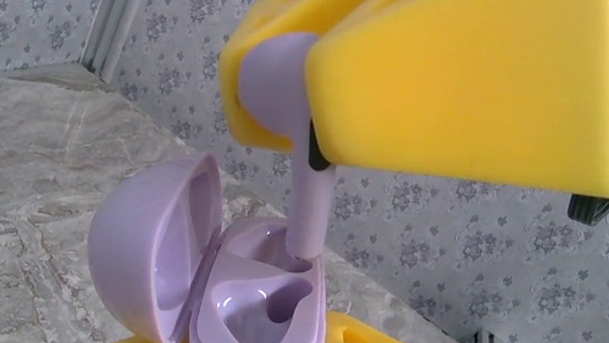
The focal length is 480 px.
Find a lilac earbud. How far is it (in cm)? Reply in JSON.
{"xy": [276, 93], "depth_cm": 6.6}
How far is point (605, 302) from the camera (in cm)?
60.0
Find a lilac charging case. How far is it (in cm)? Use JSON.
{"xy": [258, 330], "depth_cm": 7.6}
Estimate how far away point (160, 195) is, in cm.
7.2
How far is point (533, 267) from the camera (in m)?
0.627
